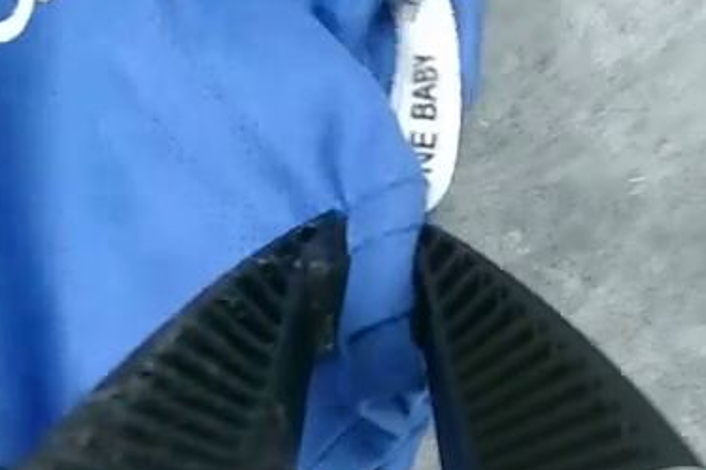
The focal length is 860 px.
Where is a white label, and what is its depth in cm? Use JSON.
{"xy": [425, 95], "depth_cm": 14.5}
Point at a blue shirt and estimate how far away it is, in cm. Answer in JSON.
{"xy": [114, 40], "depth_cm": 13.6}
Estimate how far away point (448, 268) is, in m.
0.122
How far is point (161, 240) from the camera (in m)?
0.139
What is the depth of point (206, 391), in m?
0.095
